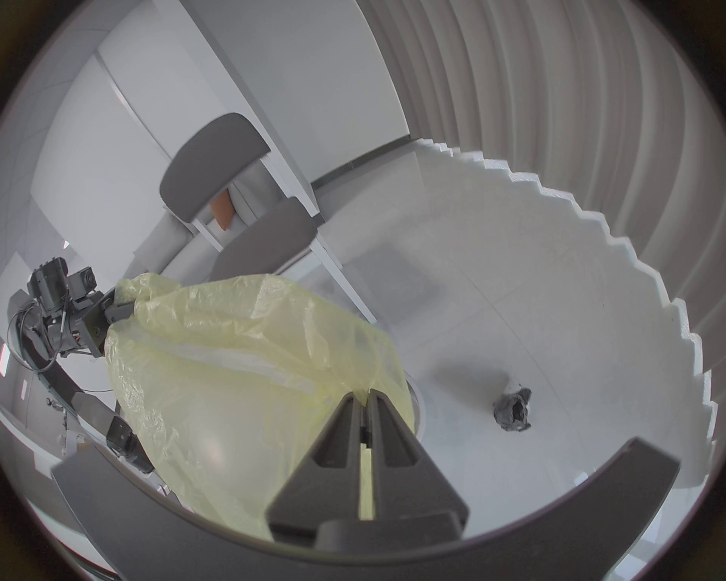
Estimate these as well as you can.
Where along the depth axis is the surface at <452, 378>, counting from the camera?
approx. 527mm
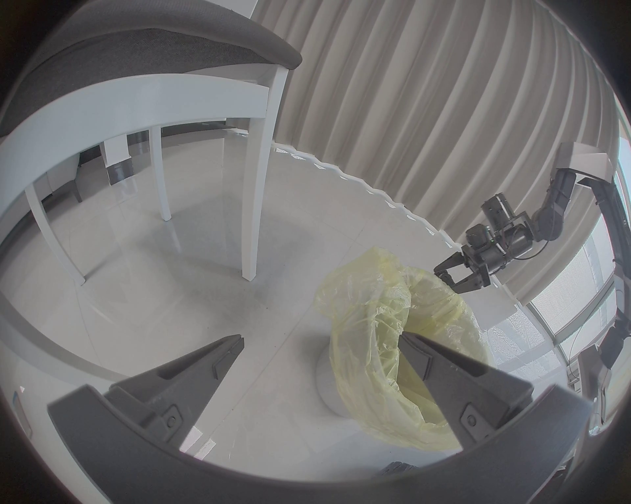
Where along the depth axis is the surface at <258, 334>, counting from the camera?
approx. 338mm
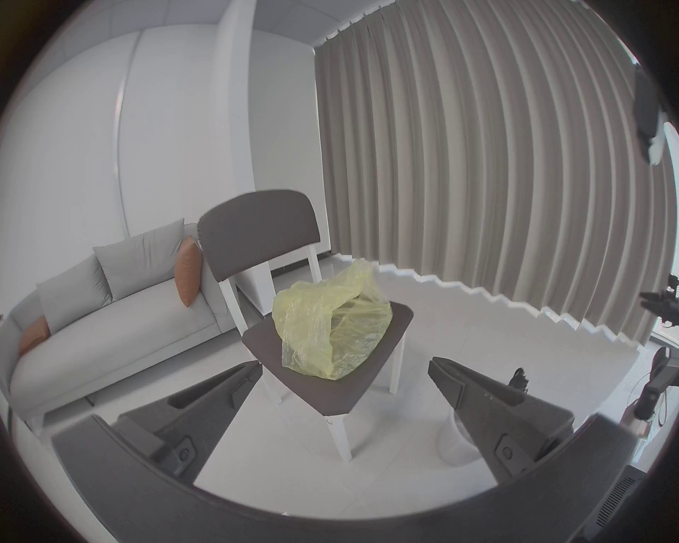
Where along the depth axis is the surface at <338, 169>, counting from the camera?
approx. 2062mm
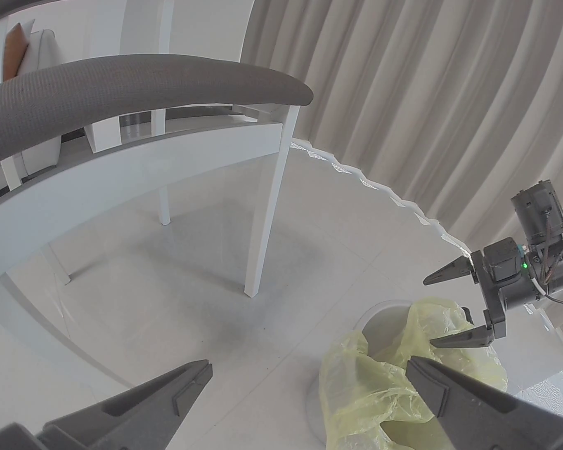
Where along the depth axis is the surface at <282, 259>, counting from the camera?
approx. 640mm
